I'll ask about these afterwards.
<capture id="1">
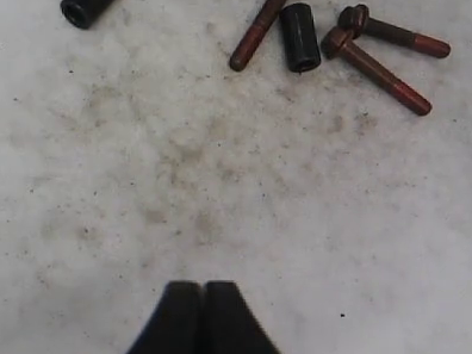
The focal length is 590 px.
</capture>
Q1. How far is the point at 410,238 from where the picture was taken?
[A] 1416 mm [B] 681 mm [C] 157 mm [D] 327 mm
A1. [D]

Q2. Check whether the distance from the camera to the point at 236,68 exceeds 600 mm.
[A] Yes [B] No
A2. [B]

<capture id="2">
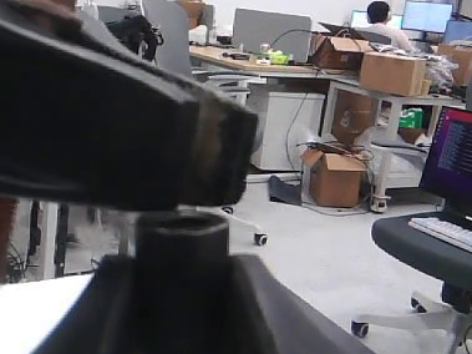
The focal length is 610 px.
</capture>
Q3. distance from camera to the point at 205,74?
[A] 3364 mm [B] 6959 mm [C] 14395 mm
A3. [A]

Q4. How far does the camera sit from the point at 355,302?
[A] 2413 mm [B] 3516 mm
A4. [A]

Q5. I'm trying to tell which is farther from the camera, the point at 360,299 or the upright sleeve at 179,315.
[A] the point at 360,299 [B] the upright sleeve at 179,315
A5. [A]

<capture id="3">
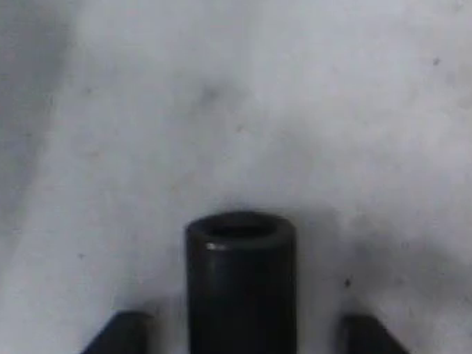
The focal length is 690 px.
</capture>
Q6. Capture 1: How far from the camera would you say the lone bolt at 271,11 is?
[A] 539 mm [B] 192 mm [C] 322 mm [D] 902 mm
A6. [C]

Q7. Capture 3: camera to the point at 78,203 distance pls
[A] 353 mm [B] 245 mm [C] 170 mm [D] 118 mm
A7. [D]

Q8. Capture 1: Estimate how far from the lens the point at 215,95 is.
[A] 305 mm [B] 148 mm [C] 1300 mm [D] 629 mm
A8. [A]

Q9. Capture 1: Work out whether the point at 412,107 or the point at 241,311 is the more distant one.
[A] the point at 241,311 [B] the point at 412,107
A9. [B]

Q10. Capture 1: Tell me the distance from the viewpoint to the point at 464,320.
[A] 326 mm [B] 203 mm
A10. [A]

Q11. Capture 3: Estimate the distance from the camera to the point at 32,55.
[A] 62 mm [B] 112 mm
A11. [B]

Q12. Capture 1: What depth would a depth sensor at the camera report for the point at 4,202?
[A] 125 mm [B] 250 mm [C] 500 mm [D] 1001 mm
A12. [B]

